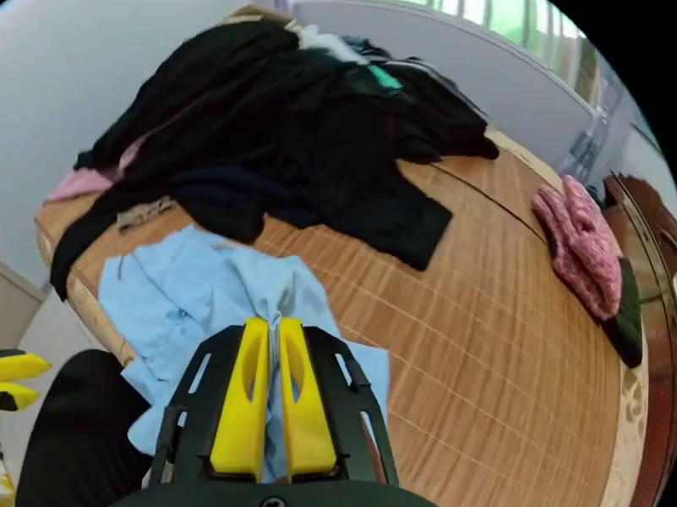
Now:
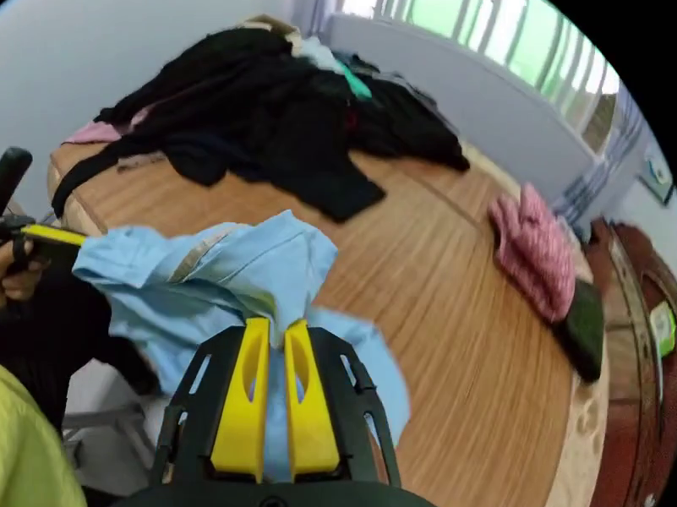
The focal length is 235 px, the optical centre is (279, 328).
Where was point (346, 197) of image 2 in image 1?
[414, 229]
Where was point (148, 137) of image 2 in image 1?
[146, 180]
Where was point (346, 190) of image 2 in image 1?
[411, 218]
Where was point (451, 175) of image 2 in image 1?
[487, 167]
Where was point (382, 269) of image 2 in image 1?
[476, 323]
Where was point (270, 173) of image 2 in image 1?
[322, 212]
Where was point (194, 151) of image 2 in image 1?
[215, 194]
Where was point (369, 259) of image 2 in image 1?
[462, 313]
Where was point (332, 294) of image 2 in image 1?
[440, 373]
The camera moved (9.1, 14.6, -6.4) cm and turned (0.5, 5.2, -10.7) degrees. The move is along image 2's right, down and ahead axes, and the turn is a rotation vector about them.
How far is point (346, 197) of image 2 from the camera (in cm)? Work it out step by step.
Match in image 1: (414, 229)
Lens distortion: too large to triangulate
Depth by eye ≈ 41.8 cm
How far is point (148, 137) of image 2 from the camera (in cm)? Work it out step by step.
Match in image 1: (146, 180)
Lens distortion: too large to triangulate
Depth by eye ≈ 43.6 cm
